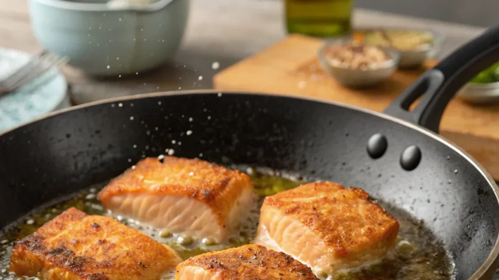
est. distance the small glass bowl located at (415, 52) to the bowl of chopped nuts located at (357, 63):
64 mm
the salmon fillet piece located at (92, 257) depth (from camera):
564 mm
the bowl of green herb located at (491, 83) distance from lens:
753 mm
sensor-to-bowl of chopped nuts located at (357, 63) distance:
796 mm
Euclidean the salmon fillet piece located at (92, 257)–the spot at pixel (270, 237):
109 mm
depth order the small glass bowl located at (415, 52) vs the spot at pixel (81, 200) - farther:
The small glass bowl located at (415, 52)
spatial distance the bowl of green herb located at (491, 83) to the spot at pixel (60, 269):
372 mm
